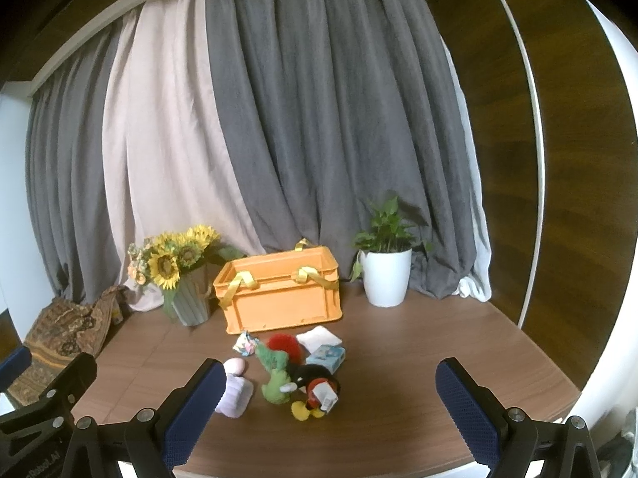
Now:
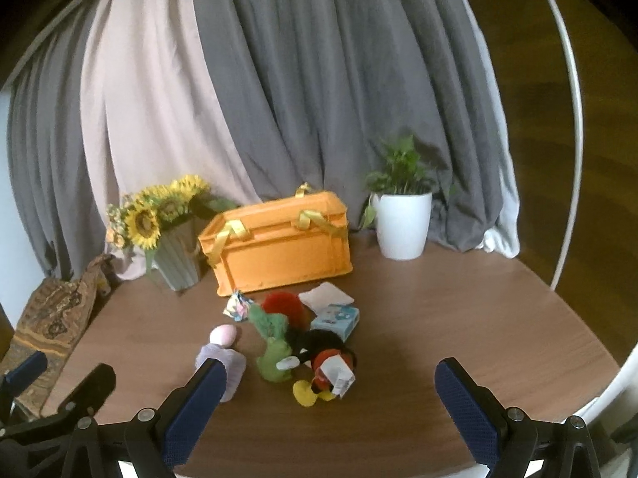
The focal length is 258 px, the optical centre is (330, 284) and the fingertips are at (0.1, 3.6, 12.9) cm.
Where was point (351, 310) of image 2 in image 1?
[338, 349]
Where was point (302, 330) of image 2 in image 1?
[299, 364]
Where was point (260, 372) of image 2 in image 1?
[265, 396]
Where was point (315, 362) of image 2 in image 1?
[308, 387]
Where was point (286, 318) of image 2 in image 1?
[287, 355]
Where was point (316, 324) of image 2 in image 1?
[310, 360]
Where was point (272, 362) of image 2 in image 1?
[275, 387]
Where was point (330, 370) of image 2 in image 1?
[320, 393]
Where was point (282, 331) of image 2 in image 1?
[283, 364]
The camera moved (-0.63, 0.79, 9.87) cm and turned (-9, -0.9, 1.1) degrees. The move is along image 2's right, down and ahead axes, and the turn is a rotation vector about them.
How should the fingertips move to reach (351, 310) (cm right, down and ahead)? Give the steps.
Same point in image 1: (338, 349)
Lens distortion: small
Without the rotation = (338, 349) rotated by (9, 0.9, -1.1) degrees = (343, 307)
Disparity in x = 343 - 351 = -8 px, too small to triangulate
Estimated depth ≈ 38.9 cm
Right of the camera = (x - centre x) · depth / focal length = (351 - 330) · 38.9 / 258 = 3.2 cm
Down from the camera = (y - centre y) · depth / focal length = (310 - 284) · 38.9 / 258 = 3.9 cm
Offset = (right, down, depth) - fingertips = (3.2, 3.9, 38.9) - (0.1, 3.6, 12.9) = (3.1, 0.3, 26.0) cm
Would closing now pinch that exact spot? no
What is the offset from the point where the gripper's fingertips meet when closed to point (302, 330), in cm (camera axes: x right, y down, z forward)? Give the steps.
Same point in image 1: (299, 364)
Lens distortion: small
Without the rotation = (299, 364) rotated by (9, 0.9, -1.1) degrees = (305, 322)
Disparity in y = 322 - 330 = -8 px, too small to triangulate
Estimated depth ≈ 37.2 cm
Right of the camera ≈ -4.2 cm
Down from the camera ≈ 6.7 cm
Offset = (right, down, depth) - fingertips = (-4.2, 6.7, 37.2) - (0.1, 3.6, 12.9) = (-4.3, 3.1, 24.3) cm
Would closing now pinch that exact spot? no
